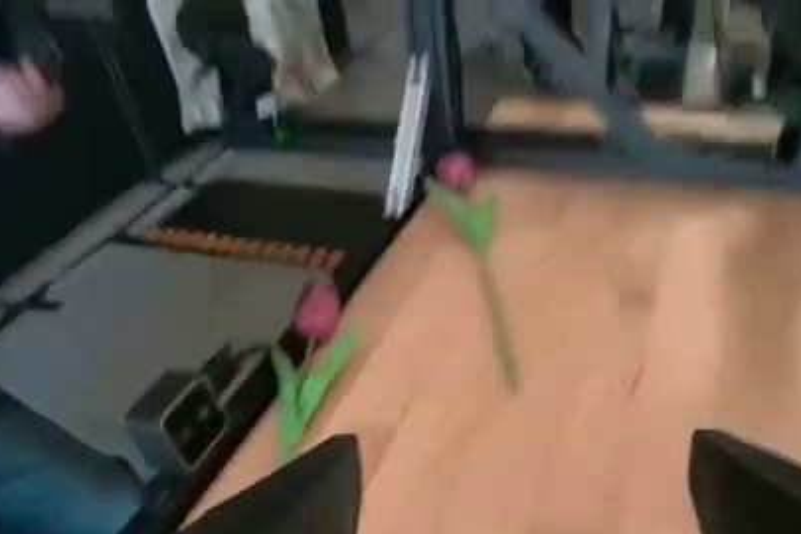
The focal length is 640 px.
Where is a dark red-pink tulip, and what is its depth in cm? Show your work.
Position in the image: (317, 313)
Edge pixels: (307, 338), (332, 288)
Apparent size = √((332 − 307)² + (338 − 288)²) = 56 px
Physical size ≈ 4.1 cm
Distance from the camera = focal length × physical size ÷ apparent size = 640 × 4.1 ÷ 56 = 46.9 cm
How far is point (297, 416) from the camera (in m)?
0.42
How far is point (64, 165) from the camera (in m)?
2.43
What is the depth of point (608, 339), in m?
0.46
